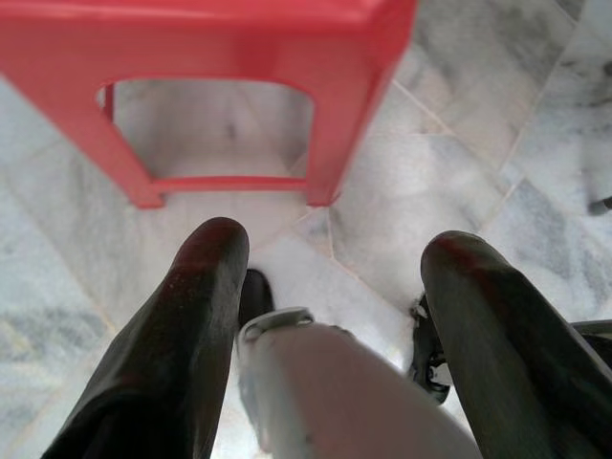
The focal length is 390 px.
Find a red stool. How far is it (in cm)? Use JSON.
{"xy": [335, 50], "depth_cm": 21.8}
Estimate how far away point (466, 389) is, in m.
0.08
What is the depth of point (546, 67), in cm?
73.2
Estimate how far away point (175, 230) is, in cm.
61.6
